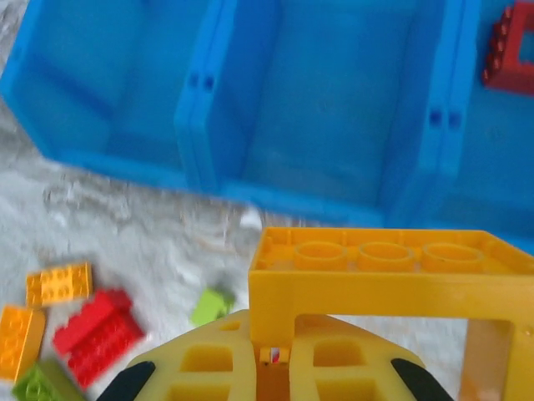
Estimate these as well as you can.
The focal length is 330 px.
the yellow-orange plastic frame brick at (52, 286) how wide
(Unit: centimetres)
3 centimetres
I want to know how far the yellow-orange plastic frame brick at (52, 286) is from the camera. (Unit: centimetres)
30 centimetres
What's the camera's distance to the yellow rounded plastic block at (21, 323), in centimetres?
30 centimetres
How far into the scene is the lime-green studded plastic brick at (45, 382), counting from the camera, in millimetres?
287 millimetres
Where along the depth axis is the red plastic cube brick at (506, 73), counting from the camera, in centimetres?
27 centimetres
